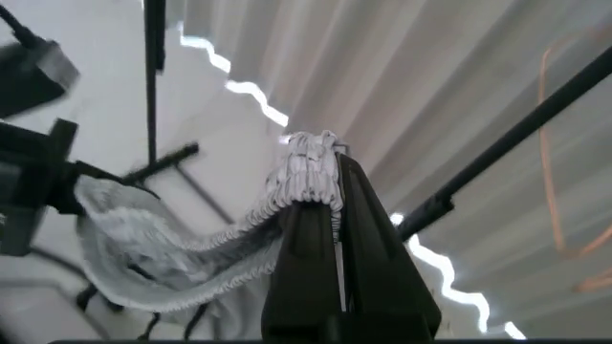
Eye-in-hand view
Question: Tell me the distance from the viewpoint to the spot at (420, 154).
Answer: 3.8 ft.

Question: Find the distance between the spot at (469, 254) and the camera.
Answer: 4.1 ft.

Question: For this image, determine the depth of the spot at (521, 326).
Answer: 4.0 ft.

Question: how far the spot at (420, 154) from the spot at (362, 115)
Answer: 0.9 ft.

